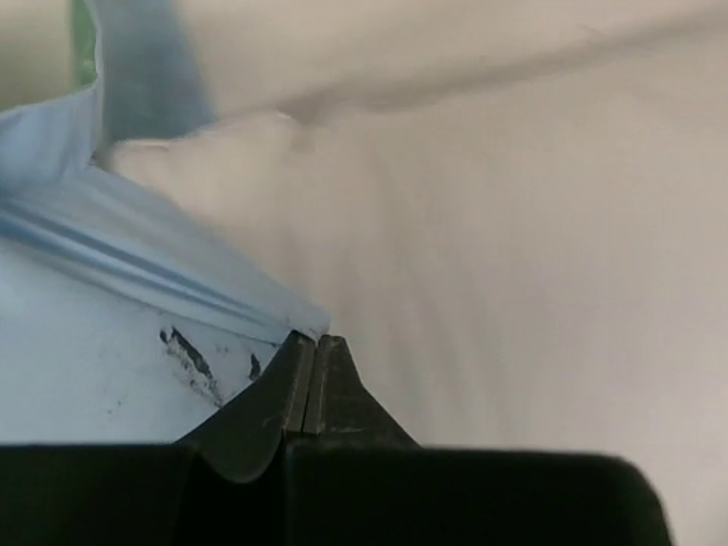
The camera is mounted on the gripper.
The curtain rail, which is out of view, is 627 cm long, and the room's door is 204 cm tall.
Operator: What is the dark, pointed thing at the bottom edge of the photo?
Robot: A robot gripper
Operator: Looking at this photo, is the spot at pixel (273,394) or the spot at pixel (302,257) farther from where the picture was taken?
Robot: the spot at pixel (302,257)
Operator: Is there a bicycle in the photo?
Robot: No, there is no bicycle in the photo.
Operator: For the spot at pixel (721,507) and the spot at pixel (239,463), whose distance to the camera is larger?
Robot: The spot at pixel (721,507) lies farther out.
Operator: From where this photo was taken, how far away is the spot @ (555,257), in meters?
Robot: 0.235 meters or so.
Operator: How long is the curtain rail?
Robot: 627 cm
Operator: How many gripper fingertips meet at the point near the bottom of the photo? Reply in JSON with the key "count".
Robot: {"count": 2}
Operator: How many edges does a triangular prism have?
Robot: Nine edges
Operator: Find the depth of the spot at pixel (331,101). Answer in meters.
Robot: Approximately 0.346 meters.
